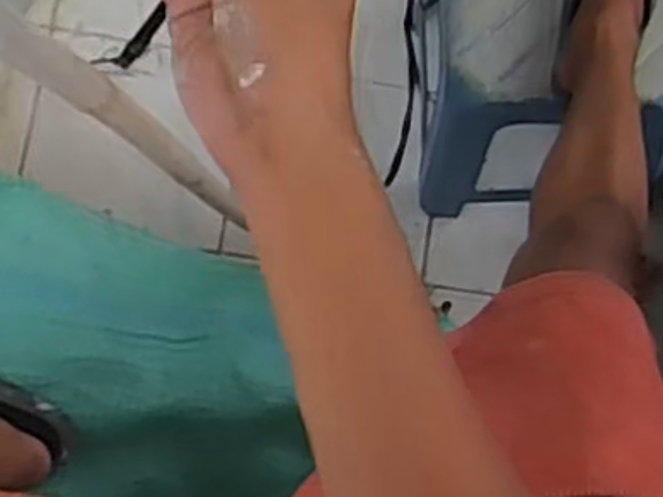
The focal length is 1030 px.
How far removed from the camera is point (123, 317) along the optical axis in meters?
1.231

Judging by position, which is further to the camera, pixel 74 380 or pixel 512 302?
pixel 74 380

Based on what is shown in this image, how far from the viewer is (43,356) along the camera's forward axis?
3.928 ft

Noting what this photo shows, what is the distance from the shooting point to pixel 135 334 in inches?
48.13

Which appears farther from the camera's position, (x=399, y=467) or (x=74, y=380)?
(x=74, y=380)

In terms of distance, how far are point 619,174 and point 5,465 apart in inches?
26.79

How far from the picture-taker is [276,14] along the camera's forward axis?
37.6 cm

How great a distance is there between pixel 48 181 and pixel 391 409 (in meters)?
1.337

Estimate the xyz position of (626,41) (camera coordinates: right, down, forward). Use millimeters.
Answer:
(305, -217, 1045)

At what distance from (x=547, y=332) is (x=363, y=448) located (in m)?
0.270

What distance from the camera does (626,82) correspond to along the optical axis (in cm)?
98.8

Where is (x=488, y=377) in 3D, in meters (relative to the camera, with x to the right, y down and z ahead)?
(0.095, 0.079, 0.622)

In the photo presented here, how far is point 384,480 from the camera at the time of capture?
1.300 ft

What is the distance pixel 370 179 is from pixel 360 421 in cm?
9.3

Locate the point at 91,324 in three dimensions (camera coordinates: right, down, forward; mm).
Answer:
(-258, 87, 1225)

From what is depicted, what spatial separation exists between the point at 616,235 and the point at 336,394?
40.3 centimetres

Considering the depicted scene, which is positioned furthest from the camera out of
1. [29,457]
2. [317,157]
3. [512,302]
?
[29,457]

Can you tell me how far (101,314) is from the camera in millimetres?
1231

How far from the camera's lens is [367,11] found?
158.1cm

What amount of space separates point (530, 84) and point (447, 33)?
11.6 centimetres

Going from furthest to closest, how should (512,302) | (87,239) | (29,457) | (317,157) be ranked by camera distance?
(87,239) → (29,457) → (512,302) → (317,157)

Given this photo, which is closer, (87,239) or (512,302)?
(512,302)

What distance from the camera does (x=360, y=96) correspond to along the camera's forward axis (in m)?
1.601
